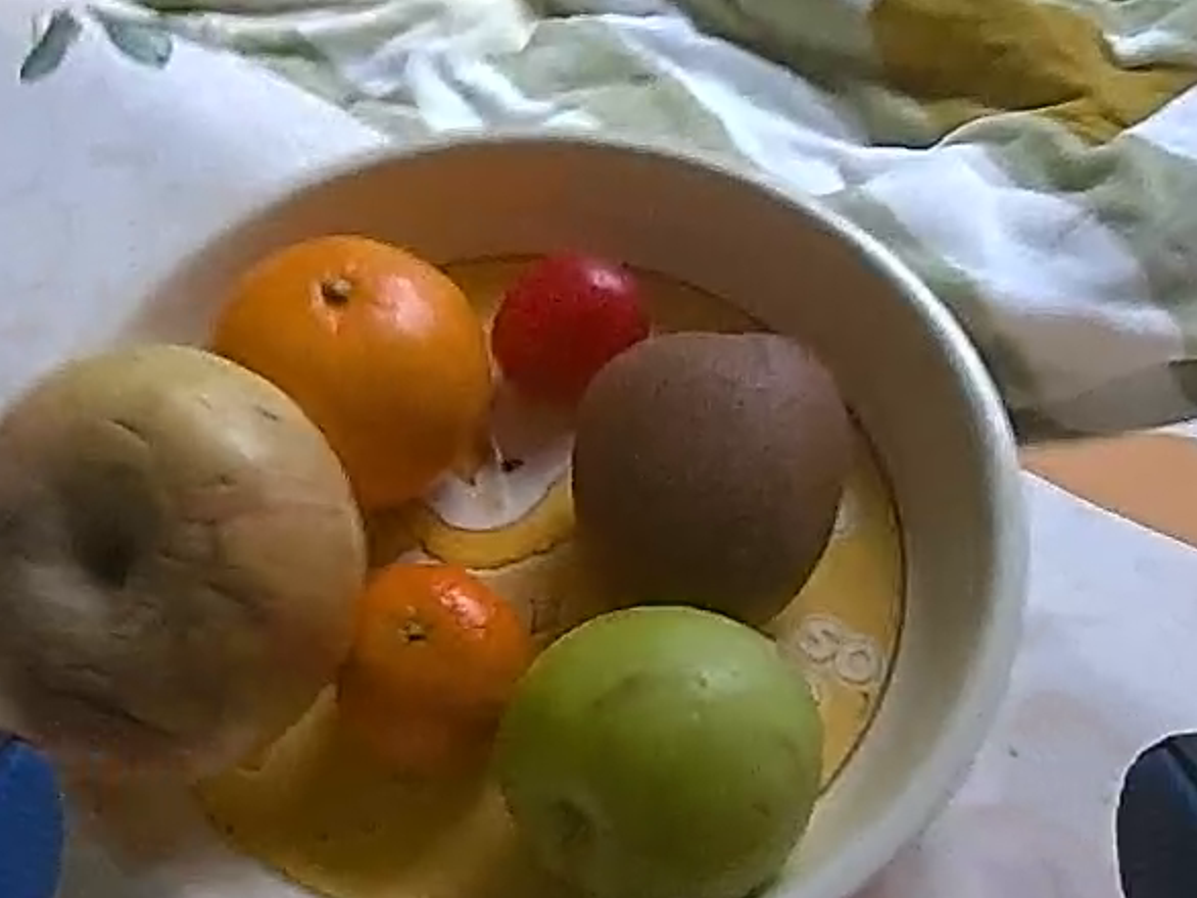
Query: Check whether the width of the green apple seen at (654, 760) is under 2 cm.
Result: no
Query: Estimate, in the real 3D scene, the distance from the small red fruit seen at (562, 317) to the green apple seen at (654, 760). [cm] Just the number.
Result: 11.3
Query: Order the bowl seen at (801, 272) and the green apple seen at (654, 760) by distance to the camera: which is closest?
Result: green apple
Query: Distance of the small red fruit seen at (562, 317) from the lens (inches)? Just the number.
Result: 10.6
